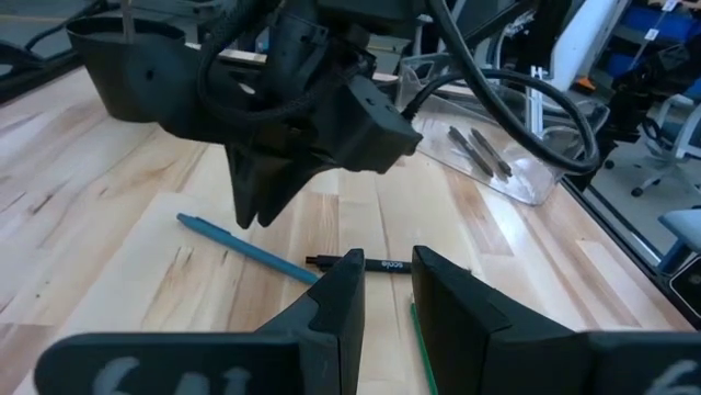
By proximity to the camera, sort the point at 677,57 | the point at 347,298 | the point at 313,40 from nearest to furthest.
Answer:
the point at 347,298, the point at 313,40, the point at 677,57

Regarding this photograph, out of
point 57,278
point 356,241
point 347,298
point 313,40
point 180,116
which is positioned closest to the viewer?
point 347,298

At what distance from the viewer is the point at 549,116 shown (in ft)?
1.947

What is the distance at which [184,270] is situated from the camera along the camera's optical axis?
27.1 cm

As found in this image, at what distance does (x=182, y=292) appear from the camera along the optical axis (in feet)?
0.836

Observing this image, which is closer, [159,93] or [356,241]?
[159,93]

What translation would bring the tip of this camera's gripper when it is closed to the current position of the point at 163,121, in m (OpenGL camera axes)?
(-0.098, 0.056, -0.053)

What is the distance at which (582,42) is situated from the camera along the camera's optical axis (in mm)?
3619

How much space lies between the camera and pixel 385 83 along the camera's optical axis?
0.659 m

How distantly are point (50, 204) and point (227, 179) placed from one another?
0.488 feet

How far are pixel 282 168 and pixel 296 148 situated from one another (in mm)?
27

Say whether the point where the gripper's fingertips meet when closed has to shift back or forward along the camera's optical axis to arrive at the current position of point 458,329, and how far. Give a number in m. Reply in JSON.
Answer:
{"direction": "back", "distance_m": 0.040}

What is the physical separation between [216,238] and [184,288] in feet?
0.172

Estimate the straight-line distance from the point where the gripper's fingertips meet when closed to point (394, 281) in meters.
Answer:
0.196

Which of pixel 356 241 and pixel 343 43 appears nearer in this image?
pixel 343 43

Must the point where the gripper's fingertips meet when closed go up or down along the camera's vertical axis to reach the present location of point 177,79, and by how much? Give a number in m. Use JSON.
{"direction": "up", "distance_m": 0.074}

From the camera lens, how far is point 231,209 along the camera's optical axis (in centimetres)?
33.9

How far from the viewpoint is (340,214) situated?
361 millimetres

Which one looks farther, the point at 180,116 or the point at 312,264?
the point at 312,264

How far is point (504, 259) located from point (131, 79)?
332 mm

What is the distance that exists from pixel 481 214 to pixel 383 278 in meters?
0.167

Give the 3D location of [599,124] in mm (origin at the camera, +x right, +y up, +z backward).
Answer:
(305, 95, -437)

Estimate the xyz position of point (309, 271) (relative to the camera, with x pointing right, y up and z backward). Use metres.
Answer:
(-0.036, -0.057, -0.286)

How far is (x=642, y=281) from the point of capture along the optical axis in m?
0.355

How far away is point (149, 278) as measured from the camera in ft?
0.852

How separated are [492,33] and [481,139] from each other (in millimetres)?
210

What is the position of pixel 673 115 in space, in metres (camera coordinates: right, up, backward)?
(2.490, 0.663, -2.740)
